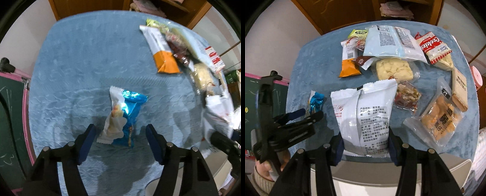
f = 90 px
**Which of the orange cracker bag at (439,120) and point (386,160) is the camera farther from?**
It's point (386,160).

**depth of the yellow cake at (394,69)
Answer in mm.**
The depth is 163 mm.

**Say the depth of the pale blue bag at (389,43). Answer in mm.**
I'd estimate 150 mm.

